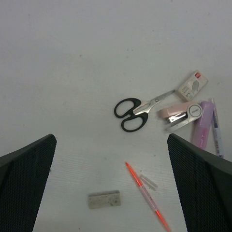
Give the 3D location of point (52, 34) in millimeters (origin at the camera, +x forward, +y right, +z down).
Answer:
(347, -117, -150)

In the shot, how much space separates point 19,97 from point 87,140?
0.142 meters

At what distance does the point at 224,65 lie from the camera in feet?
1.131

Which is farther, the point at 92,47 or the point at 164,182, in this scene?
the point at 92,47

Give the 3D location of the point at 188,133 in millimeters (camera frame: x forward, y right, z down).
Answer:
(331, 129, 31)

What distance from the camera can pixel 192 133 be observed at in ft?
1.084

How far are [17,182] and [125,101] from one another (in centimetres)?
25.8

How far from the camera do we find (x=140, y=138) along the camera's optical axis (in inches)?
12.97

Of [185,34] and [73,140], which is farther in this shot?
[185,34]

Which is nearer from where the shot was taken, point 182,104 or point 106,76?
point 182,104

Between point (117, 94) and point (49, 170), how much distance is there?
223 mm

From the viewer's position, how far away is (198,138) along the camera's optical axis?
31.7cm

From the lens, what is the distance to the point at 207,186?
0.285 ft

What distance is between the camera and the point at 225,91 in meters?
0.340

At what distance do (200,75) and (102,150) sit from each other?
215mm

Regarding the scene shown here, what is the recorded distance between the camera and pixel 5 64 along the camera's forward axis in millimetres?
340

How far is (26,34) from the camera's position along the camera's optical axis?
34.7 centimetres

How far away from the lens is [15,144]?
1.071 feet

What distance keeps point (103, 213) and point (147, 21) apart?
1.162 ft

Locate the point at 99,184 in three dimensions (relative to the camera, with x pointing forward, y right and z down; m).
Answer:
(0.321, -0.028, 0.116)

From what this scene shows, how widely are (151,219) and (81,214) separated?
0.118 m
